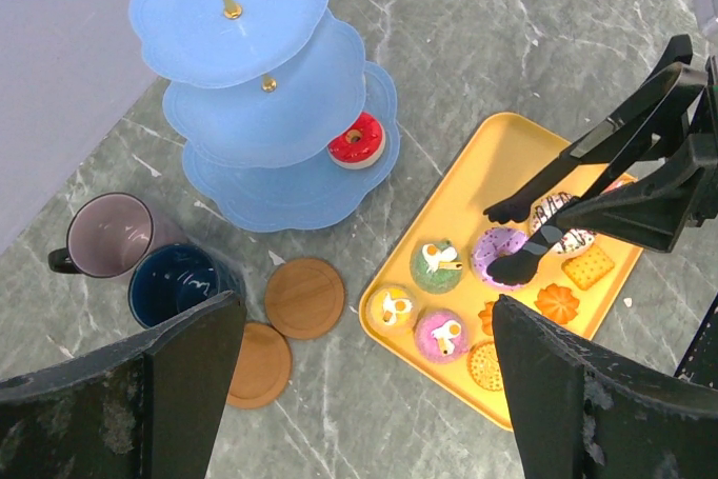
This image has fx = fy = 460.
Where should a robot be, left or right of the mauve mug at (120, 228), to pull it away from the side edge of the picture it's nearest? right
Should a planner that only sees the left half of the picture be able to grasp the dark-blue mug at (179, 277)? yes
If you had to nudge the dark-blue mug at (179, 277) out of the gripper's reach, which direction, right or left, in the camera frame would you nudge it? left
